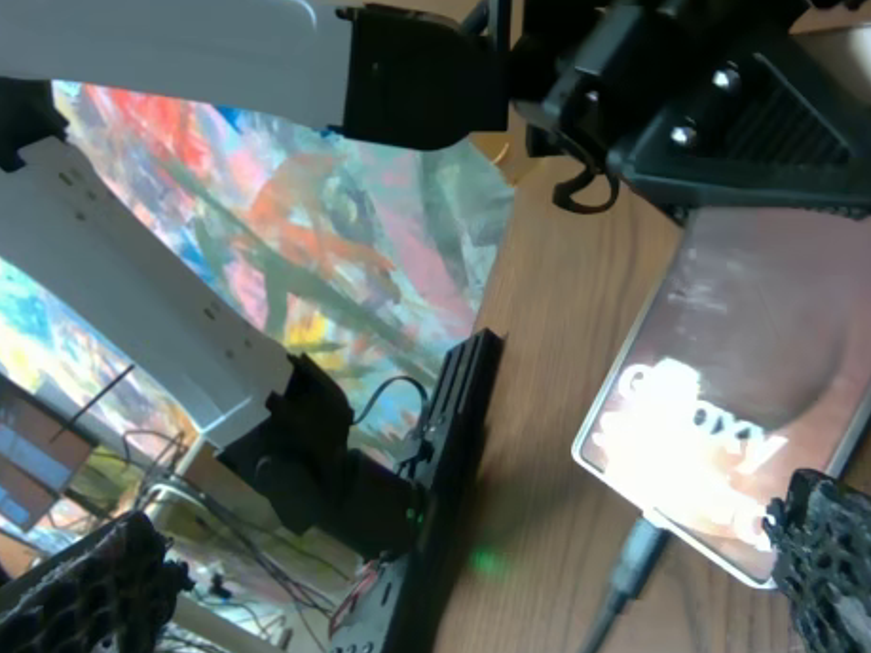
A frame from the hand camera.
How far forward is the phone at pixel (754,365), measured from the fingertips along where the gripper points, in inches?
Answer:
That'd be 2.9 in.
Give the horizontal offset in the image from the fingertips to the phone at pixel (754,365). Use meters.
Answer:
0.083 m right, more or less.
